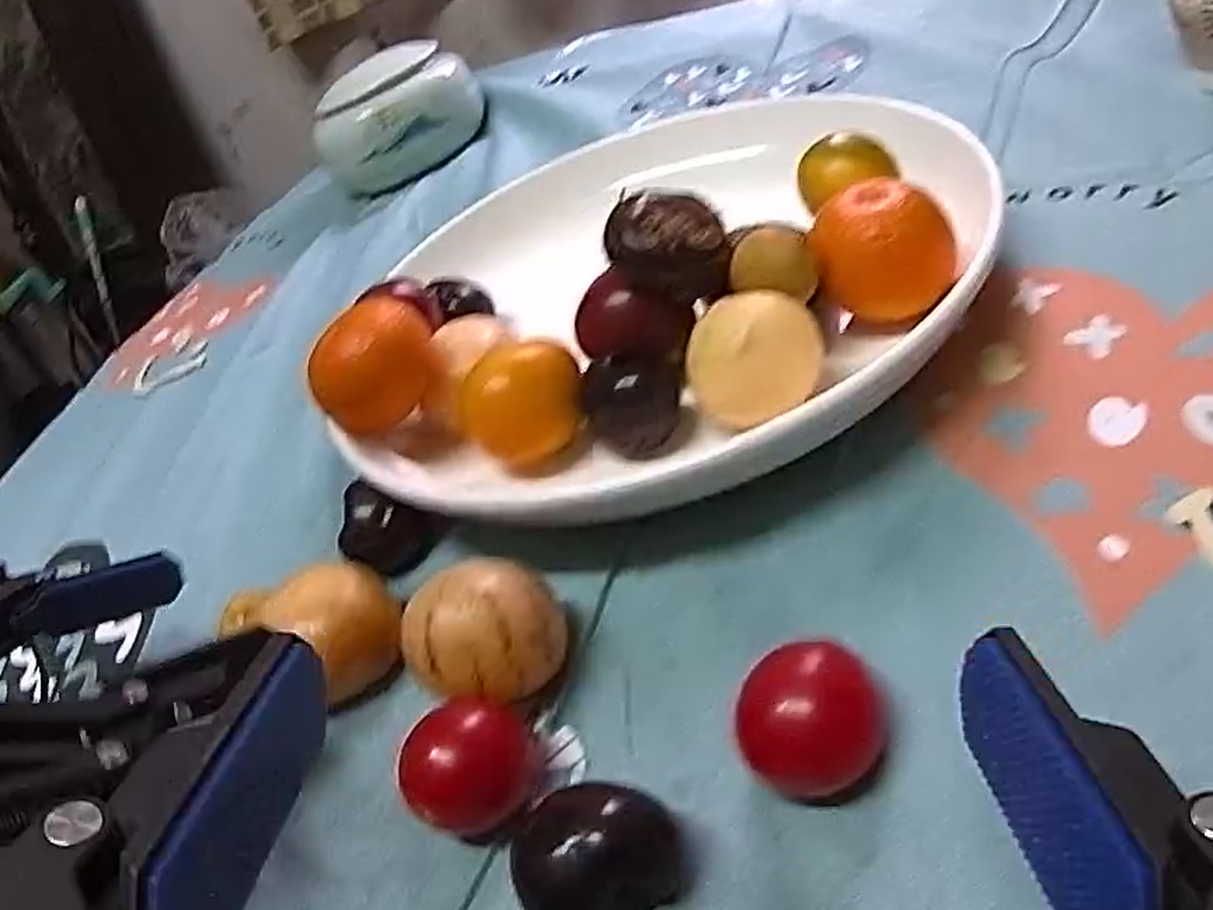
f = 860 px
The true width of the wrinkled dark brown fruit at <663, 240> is 0.04 metres.
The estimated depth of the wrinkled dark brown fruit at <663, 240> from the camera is 0.25 metres.
